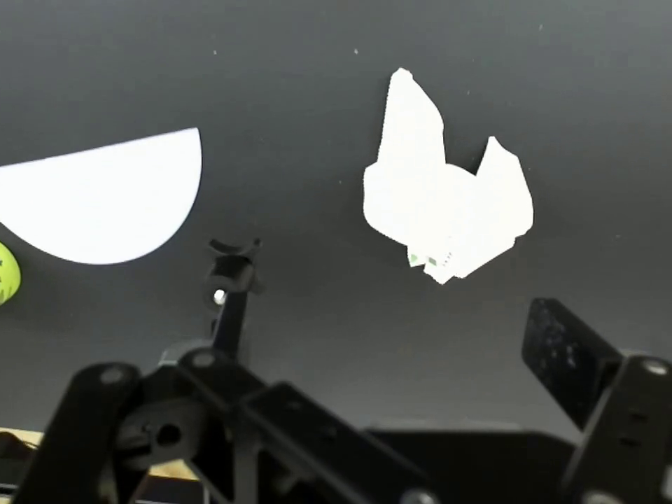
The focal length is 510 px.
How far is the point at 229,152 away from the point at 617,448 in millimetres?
433

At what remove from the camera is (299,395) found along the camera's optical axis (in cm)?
9.6

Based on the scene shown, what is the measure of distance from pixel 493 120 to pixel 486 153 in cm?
2.8

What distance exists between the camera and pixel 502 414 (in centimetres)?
58.6

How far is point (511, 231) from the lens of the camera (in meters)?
0.491

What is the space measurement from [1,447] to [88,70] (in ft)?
1.157

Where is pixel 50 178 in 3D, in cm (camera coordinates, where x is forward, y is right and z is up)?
(49.7, -28.7, 7.4)

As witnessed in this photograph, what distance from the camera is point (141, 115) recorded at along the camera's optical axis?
0.465 meters

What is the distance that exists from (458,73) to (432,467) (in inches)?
15.89

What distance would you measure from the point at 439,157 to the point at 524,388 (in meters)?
0.275

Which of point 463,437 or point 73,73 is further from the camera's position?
point 73,73

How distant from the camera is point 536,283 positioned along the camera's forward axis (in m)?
0.514

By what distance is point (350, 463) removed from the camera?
7.8 centimetres

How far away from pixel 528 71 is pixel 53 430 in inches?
17.35

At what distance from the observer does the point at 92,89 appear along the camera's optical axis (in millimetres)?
458

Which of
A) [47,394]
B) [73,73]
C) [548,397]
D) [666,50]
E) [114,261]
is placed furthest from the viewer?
[47,394]

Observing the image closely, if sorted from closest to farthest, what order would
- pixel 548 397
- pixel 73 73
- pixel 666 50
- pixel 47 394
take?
pixel 666 50 → pixel 73 73 → pixel 548 397 → pixel 47 394

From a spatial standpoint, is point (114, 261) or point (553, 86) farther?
point (114, 261)

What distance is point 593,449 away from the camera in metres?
0.084

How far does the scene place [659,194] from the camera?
47.1 centimetres

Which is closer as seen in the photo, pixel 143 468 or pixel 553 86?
pixel 143 468

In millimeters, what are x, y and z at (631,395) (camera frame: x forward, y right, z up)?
(104, 56, -28)

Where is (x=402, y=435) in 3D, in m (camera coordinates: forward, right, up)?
(0.095, 0.012, -0.034)
